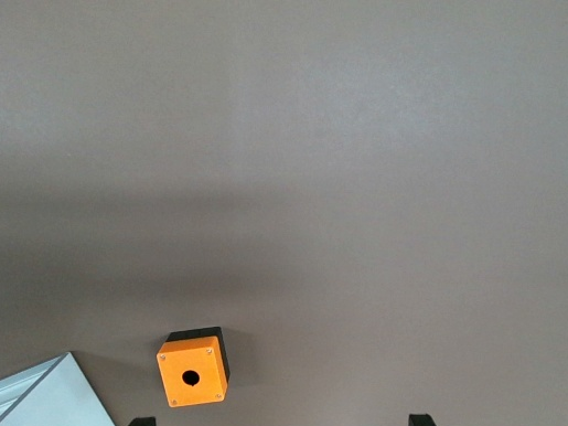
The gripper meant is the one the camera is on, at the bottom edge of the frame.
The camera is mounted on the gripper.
Horizontally, the orange box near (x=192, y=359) is offset from the gripper to the left.
Along the tool axis, the orange box sits beyond the tool tip by 0.362m.
